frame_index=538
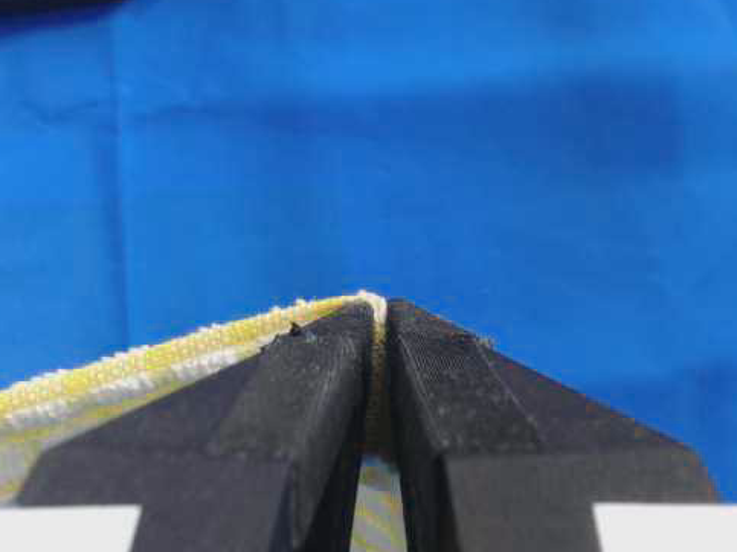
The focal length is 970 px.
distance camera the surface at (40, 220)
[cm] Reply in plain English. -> Somewhere near 35.6 cm.
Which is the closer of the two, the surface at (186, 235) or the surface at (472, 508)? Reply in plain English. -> The surface at (472, 508) is in front.
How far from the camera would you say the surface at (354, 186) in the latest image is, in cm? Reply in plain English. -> Around 36.6 cm.
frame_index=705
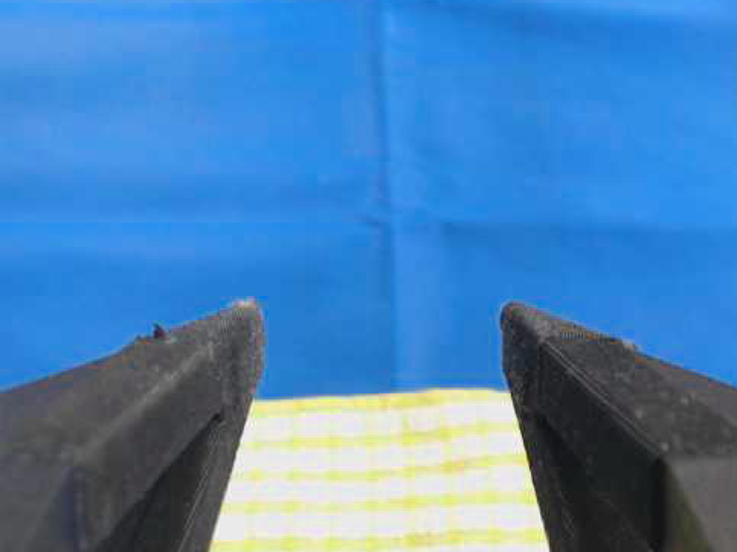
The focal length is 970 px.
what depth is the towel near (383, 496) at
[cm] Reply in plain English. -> It's about 31.7 cm away.
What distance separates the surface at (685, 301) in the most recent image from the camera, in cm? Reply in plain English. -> It's 37.8 cm away.
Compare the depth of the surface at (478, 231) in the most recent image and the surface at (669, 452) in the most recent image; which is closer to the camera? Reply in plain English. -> The surface at (669, 452) in the most recent image, by the look of it.
